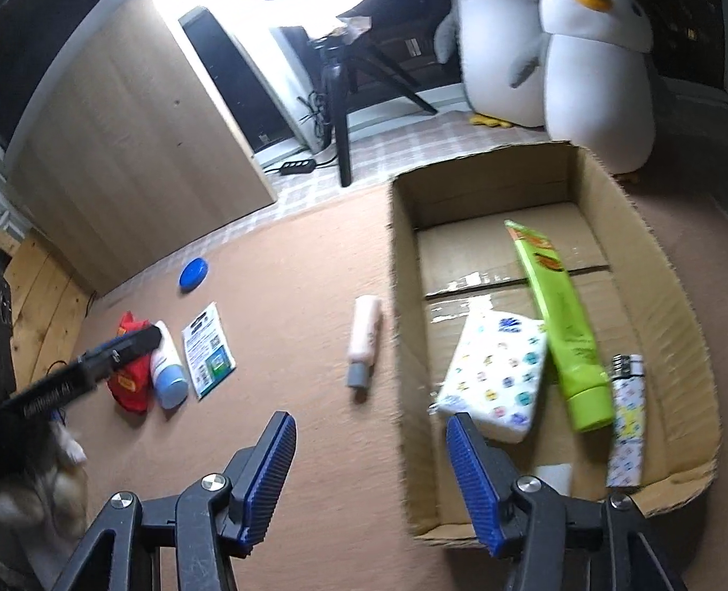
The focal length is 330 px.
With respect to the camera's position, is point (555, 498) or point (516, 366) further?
point (516, 366)

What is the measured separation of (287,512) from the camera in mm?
203

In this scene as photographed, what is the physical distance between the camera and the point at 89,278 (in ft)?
1.903

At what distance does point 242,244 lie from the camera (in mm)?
420

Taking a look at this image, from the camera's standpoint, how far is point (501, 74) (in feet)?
0.942

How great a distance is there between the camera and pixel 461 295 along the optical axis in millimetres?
245

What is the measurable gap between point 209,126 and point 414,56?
30.9 centimetres

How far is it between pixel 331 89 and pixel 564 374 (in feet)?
1.252

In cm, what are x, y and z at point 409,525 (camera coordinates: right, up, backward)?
(2.0, -10.1, -12.0)

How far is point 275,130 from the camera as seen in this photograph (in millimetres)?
515

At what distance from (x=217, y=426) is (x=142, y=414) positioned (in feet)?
0.496

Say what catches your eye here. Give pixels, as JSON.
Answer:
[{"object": "cardboard box", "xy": [689, 348]}]

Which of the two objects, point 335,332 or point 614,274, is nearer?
point 614,274

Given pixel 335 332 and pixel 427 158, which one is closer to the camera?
pixel 335 332

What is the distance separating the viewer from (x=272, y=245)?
1.275 ft

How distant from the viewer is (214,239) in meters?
0.475

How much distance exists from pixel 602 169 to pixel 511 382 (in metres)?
0.176

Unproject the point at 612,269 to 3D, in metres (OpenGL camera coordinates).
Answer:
(0.189, 0.027, -0.201)
